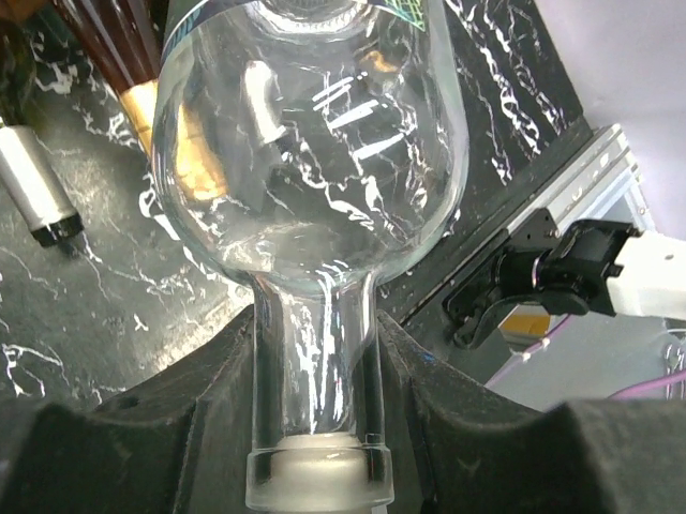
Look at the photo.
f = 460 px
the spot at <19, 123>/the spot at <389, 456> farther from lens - The spot at <19, 123>
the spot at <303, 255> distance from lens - 12 centimeters
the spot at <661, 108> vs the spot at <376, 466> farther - The spot at <661, 108>
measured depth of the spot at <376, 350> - 12 centimeters
